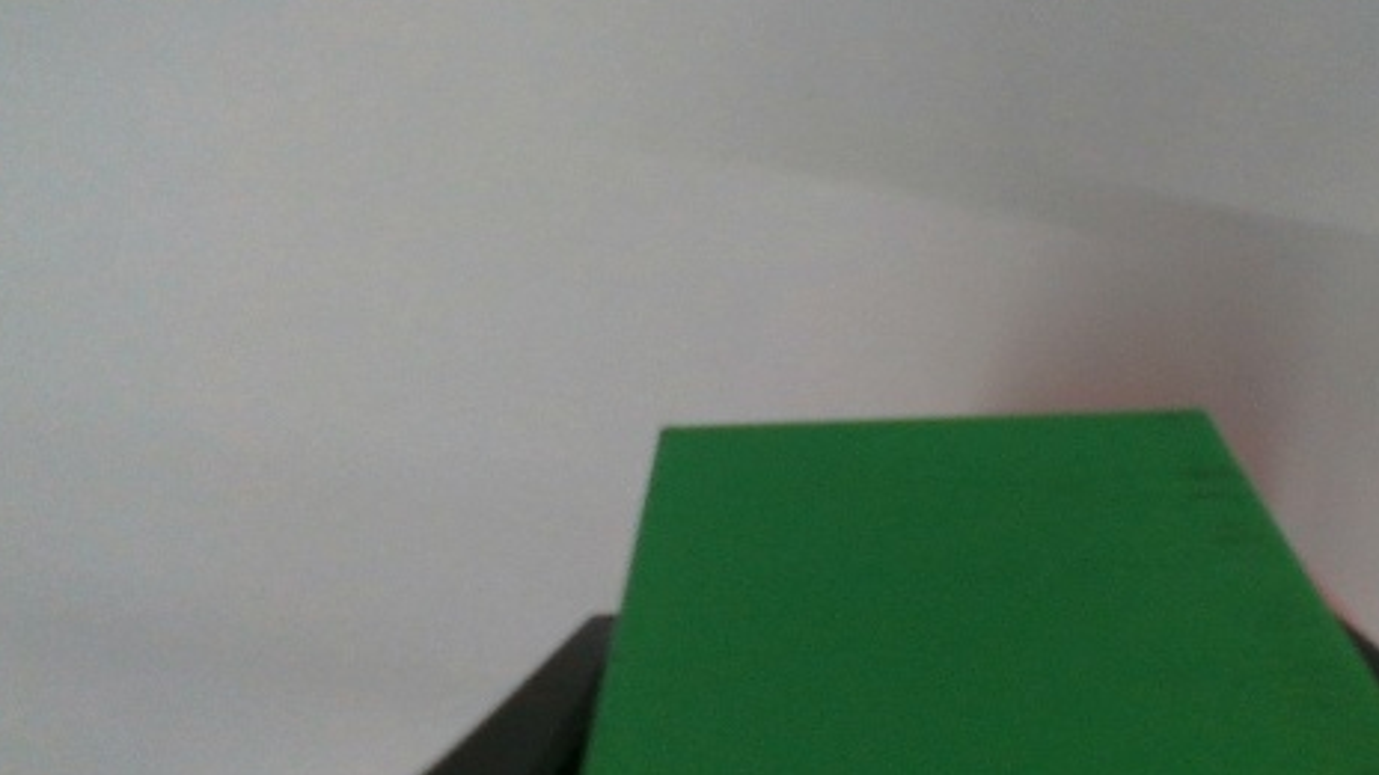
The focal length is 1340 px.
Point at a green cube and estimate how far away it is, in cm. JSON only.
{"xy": [997, 705], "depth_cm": 8.8}
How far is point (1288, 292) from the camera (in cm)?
19.1
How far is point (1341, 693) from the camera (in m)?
0.10
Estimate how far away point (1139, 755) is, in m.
0.08
